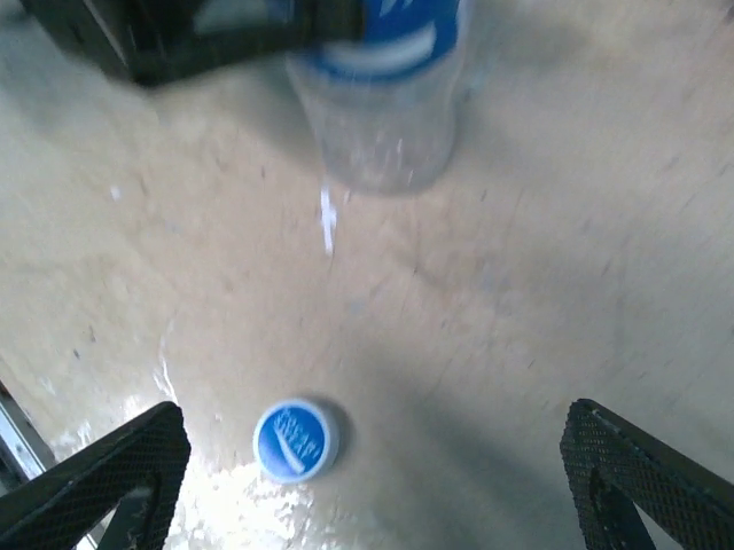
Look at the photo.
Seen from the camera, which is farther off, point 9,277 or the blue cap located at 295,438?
Point 9,277.
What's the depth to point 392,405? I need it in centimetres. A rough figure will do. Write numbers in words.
Eighteen centimetres.
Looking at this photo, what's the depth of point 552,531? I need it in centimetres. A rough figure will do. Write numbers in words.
Sixteen centimetres.
